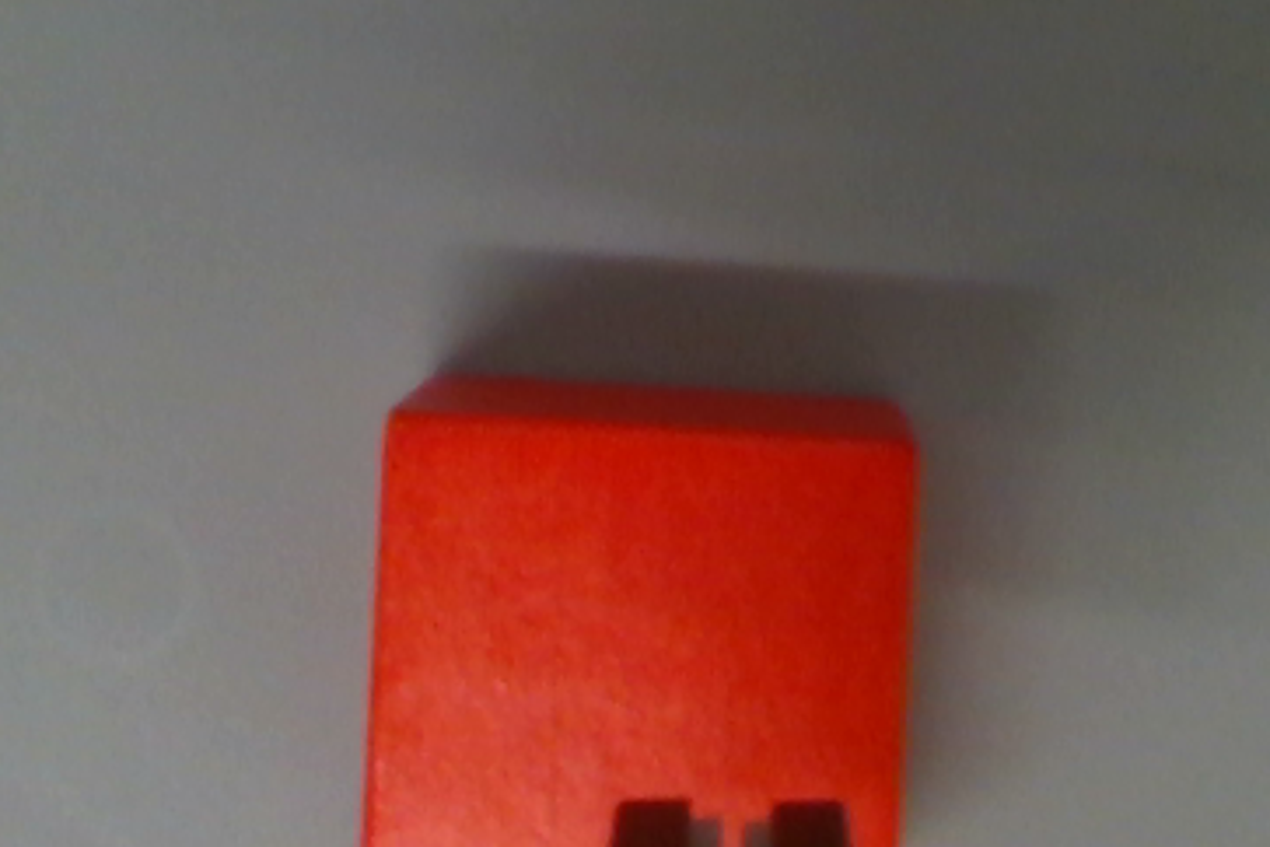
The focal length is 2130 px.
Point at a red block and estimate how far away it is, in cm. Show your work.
Position in the image: (641, 589)
Edge pixels: (376, 654), (904, 682)
Span in the image = sqrt((904 - 376)**2 + (682 - 654)**2) = 529 px
Real span ~ 4.4 cm
Distance from the camera = focal length * real span / span in the image = 2130 * 4.4 / 529 = 17.7 cm
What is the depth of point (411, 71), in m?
0.199
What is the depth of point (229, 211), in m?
0.200
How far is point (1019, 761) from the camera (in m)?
0.200
